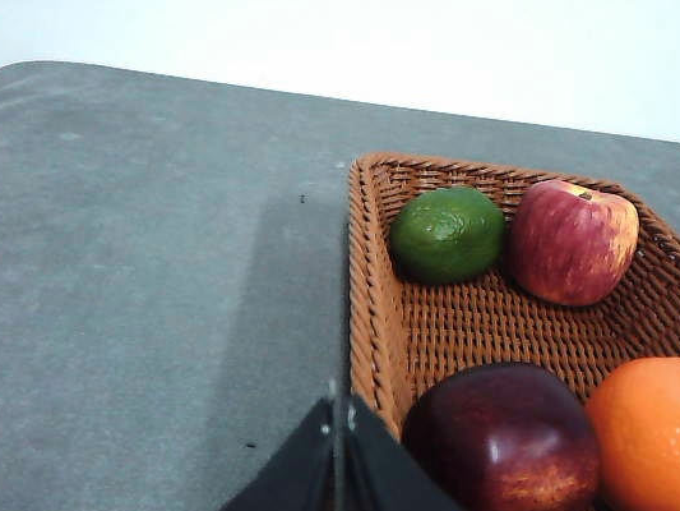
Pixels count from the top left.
Q1. How far from the camera would you say the red apple at (x=570, y=239) is?
A: 12.8 inches
B: 3.6 inches
C: 24.2 inches
D: 6.7 inches
A1. A

Q2. Work out how far the dark plum-like fruit at (x=507, y=443) is from the camera's viewpoint.
A: 7.4 inches
B: 5.1 inches
A2. A

Q3. From the viewpoint of this shot, is the point at (x=588, y=401) under 4 inches away?
A: No
B: Yes
A3. A

